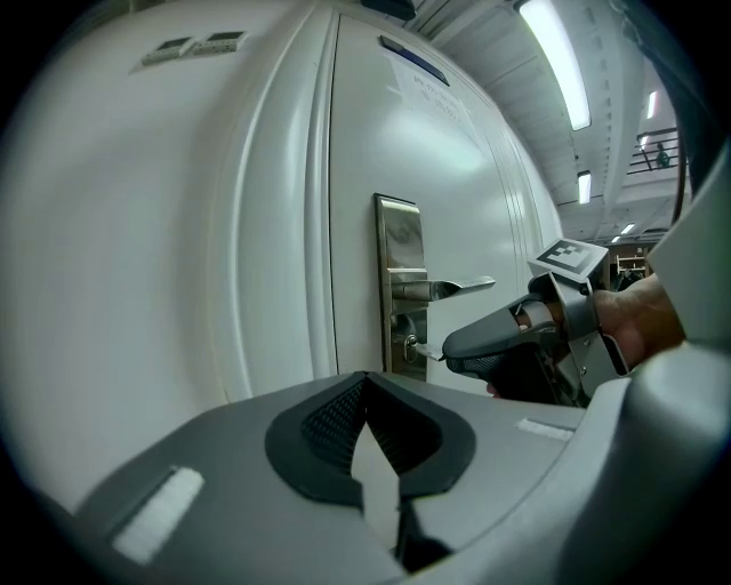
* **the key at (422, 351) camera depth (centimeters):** 21.1
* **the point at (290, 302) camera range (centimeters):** 14.4
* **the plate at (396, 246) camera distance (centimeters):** 20.7
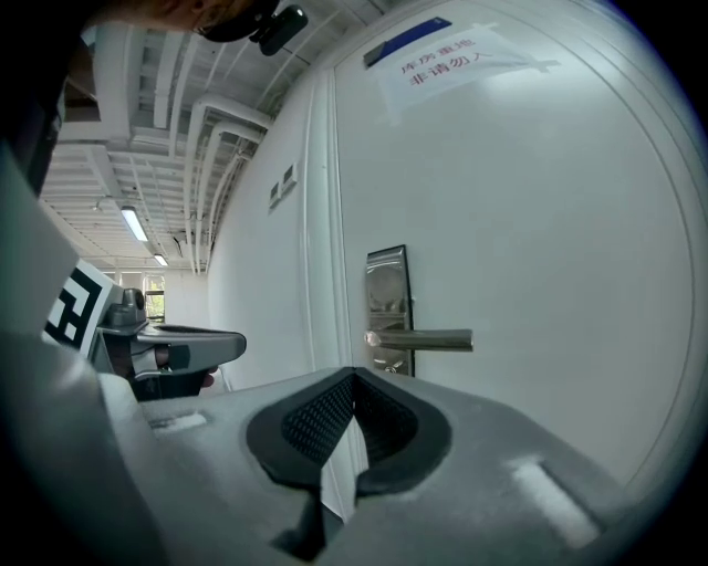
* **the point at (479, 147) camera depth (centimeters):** 15.7
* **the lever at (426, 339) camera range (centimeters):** 15.9
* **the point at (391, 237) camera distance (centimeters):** 25.2
